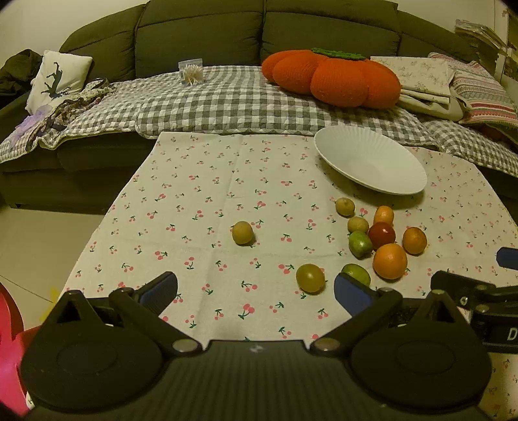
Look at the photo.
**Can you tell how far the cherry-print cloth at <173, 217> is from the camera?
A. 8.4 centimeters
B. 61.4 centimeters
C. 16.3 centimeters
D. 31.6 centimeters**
D

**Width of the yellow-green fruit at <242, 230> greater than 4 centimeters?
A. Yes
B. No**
B

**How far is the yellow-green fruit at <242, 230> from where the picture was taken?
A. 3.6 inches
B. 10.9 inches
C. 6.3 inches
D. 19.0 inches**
B

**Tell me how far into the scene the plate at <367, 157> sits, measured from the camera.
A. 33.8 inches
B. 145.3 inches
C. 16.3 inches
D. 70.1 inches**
C

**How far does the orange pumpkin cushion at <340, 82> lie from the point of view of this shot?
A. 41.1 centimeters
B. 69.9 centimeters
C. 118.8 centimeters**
A

